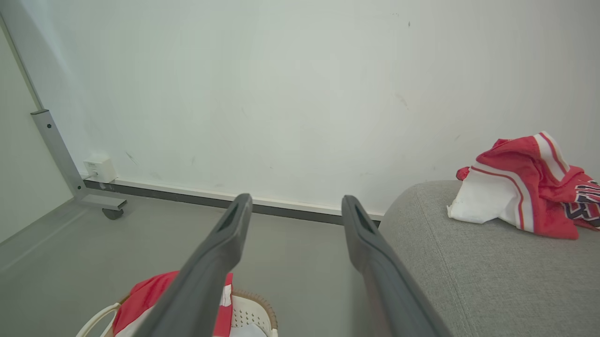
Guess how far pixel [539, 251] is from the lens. 248 millimeters
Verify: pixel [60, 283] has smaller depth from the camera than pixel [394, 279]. no
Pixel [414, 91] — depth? 551 millimeters
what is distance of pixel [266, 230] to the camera 786 millimeters
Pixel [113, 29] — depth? 612 millimeters
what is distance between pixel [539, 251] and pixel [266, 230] 671 millimeters
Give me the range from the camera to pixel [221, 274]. 79 millimeters
